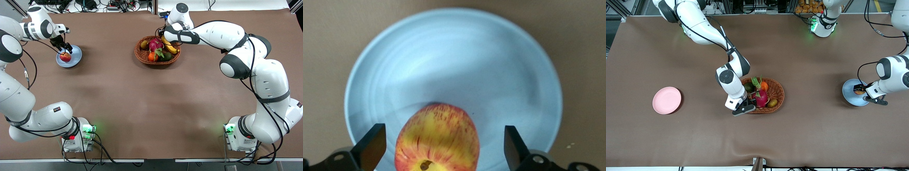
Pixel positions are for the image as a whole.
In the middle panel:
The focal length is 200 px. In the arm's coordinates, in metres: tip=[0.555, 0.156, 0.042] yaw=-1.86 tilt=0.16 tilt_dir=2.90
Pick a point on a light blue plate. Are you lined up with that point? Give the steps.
Light blue plate: at (498, 64)
Spot straight below the gripper: (445, 136)
Error right in the picture ≈ 0.050 m
Error up in the picture ≈ 0.049 m
Picture right, in the arm's axes = (cos(yaw), sin(yaw)) = (cos(-1.86), sin(-1.86)) = (-0.285, -0.958)
Picture up, in the arm's axes = (-sin(yaw), cos(yaw)) = (0.958, -0.285)
Move = error right × picture right + error up × picture up = 0.050 × (-0.285, -0.958) + 0.049 × (0.958, -0.285) = (0.033, -0.062) m
Target = tip + move = (0.555, 0.156) + (0.033, -0.062) = (0.588, 0.094) m
Distance to move = √(0.033² + (-0.062)²) = 0.070 m
Lined up (within 0.02 m)? 0.070 ≥ 0.02, so no
